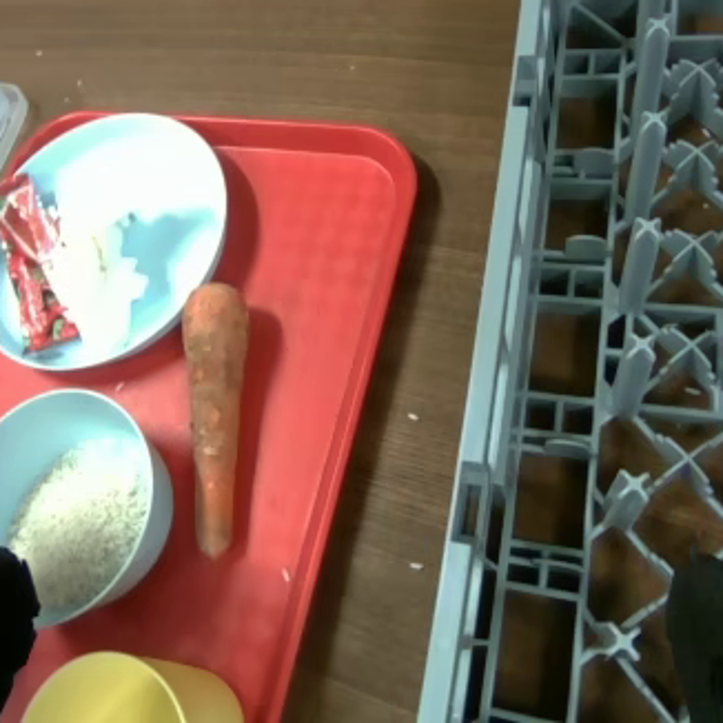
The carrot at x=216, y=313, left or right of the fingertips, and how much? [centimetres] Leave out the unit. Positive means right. -7.2
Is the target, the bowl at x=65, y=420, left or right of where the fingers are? left
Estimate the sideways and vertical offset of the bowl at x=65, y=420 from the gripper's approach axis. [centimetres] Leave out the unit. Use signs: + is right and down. -15.5, 14.1
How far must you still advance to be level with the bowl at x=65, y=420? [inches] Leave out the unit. 10.3
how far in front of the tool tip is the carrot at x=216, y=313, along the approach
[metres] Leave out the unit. 0.285
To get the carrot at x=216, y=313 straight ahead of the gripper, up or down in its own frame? down
